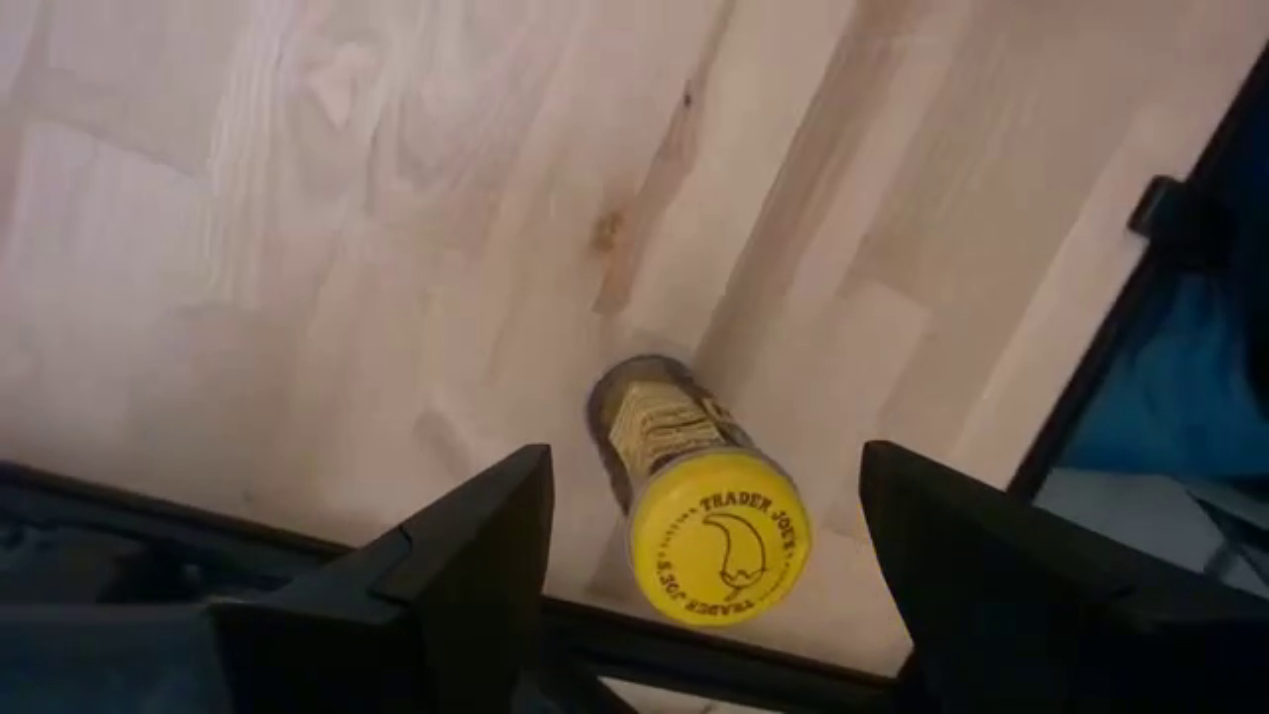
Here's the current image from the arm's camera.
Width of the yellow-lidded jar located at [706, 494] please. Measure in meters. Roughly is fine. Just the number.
0.04
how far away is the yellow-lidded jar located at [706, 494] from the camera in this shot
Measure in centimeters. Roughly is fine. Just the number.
16
